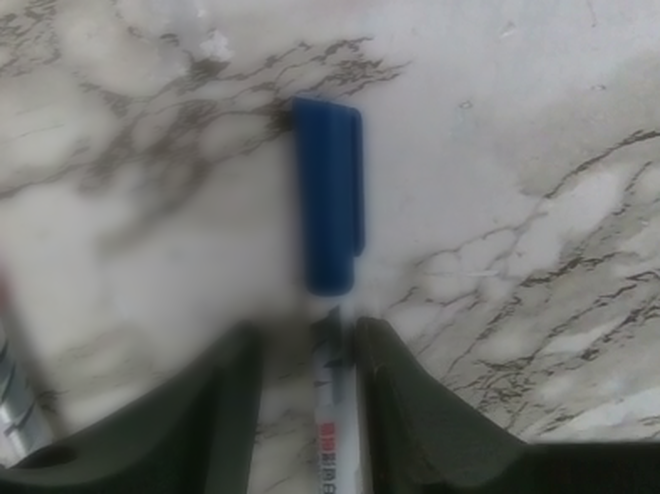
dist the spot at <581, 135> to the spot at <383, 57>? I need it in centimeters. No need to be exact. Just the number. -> 5
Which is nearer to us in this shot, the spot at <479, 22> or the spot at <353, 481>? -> spot at <479, 22>
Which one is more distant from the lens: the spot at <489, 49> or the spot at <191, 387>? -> spot at <489, 49>
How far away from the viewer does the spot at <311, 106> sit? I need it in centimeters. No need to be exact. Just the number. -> 13
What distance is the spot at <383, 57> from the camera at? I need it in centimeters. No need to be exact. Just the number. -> 14
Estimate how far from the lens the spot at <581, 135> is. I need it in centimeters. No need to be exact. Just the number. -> 15
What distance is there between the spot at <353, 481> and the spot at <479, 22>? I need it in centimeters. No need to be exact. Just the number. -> 11
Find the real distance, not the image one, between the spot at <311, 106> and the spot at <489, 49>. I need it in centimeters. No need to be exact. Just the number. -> 4
